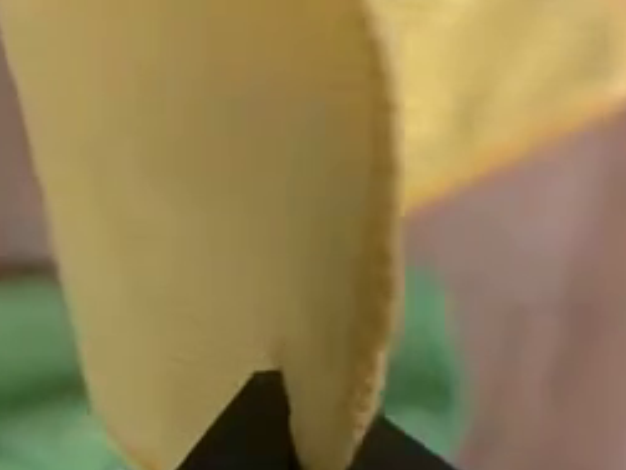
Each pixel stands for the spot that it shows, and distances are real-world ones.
Query: Say how far pixel 493,130 is from pixel 172,41. Reply in plain English.
Result: It's about 0.103 meters.
Query: I want the one farther from the camera, pixel 527,346 or pixel 172,41. Reply in plain English.
Result: Pixel 527,346 is deeper.
Query: Please compute the straight-line distance between pixel 527,346 and pixel 512,175. Reply in plain English.
Result: Approximately 0.049 meters.
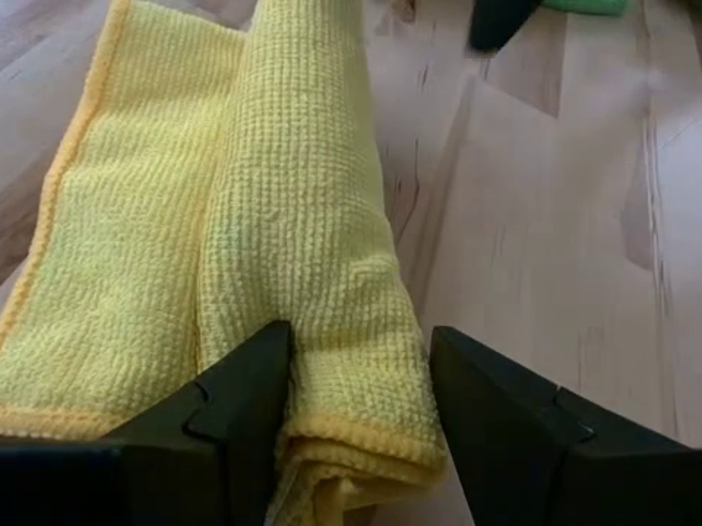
Query: Say how far pixel 114,199 is from pixel 344,72. Reply in plain English.
Result: It's about 0.070 meters.
Query: Please compute the straight-line distance between pixel 288,339 and pixel 106,287. Reply in plain English.
Result: Approximately 0.045 meters.
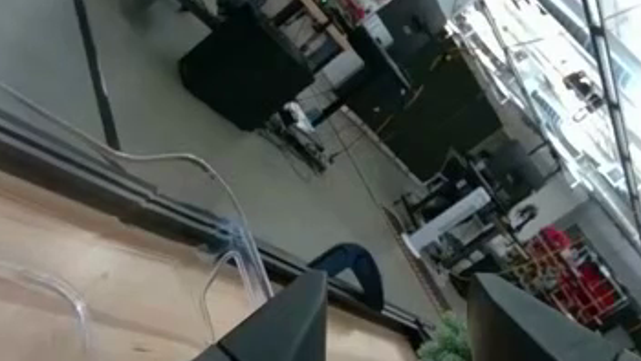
Query: Say how far pixel 482,149 is from pixel 217,48. Reply in plain English.
Result: It's about 2.319 meters.
Query: Please compute the straight-line distance between pixel 444,279 and pixel 235,103. Reply in plain English.
Result: Approximately 2.415 meters.
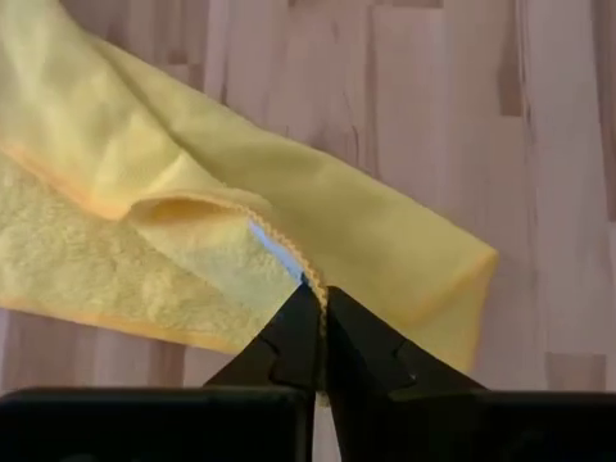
Query: Say how far pixel 35,311 is from pixel 458,226. Reply in plain English.
Result: It's about 0.212 meters.
Query: Please compute the straight-line distance between pixel 145,36 and pixel 238,117. Reply in plain English.
Result: Approximately 0.068 meters.
